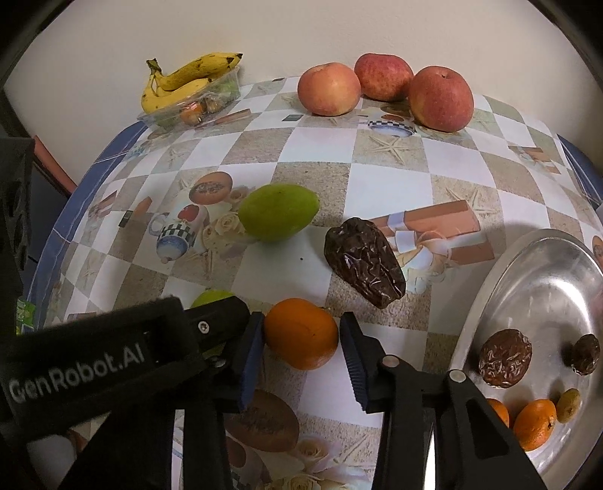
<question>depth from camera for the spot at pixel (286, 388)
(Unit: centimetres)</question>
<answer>Close to 12.1 centimetres.</answer>
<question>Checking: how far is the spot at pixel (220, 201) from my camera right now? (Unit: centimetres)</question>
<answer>Estimated at 19.6 centimetres.</answer>
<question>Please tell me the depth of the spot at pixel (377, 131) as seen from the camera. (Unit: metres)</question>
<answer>About 0.196 metres.</answer>
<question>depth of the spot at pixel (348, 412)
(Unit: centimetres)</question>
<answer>Around 10.7 centimetres.</answer>
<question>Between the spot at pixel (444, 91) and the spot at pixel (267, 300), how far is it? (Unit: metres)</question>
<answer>roughly 0.247 metres</answer>
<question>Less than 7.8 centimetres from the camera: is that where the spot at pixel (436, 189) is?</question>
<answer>no</answer>
